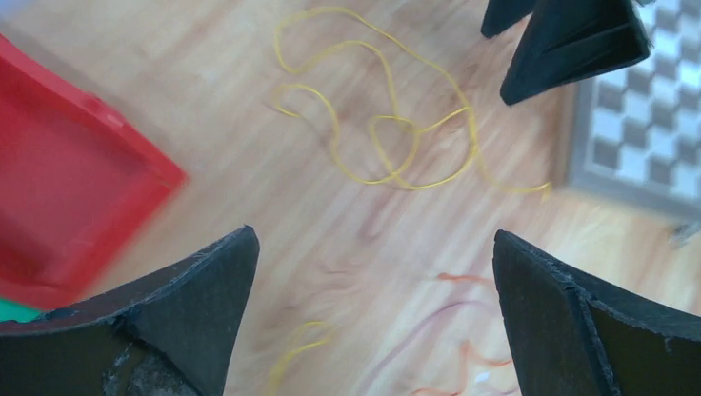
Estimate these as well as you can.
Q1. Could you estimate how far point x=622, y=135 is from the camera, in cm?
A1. approx. 38.0 centimetres

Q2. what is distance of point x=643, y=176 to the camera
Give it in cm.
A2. approx. 37.3 centimetres

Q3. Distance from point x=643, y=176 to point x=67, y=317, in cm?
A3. approx. 44.7 centimetres

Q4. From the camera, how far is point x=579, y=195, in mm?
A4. approx. 386 millimetres

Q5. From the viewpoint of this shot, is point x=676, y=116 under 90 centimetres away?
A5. yep

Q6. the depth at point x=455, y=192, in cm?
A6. approx. 36.9 centimetres

